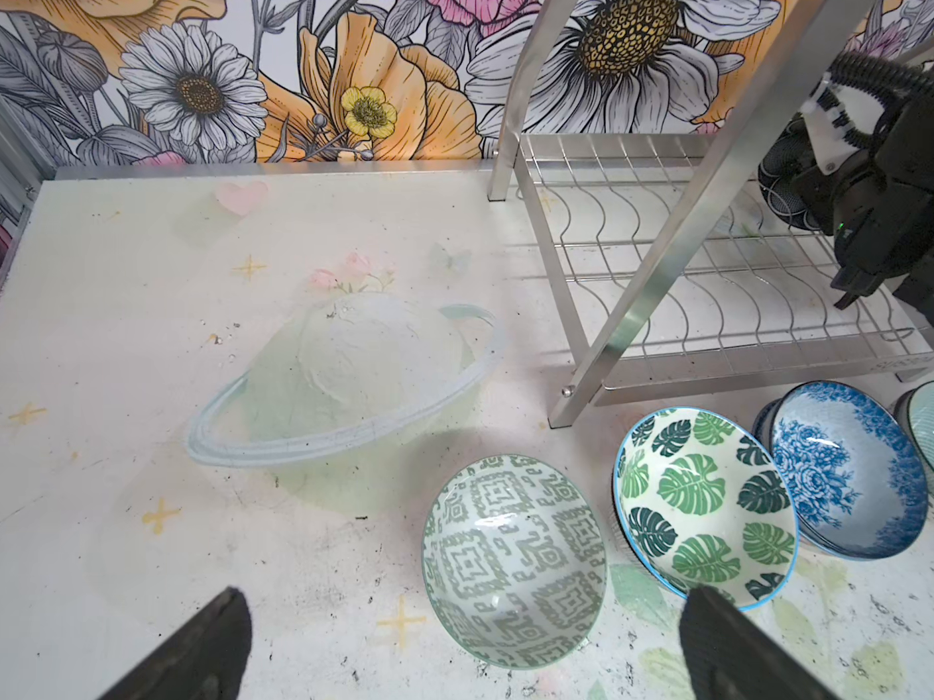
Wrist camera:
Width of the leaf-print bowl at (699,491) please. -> about 11.2 cm
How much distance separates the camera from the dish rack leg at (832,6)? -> about 13.7 cm
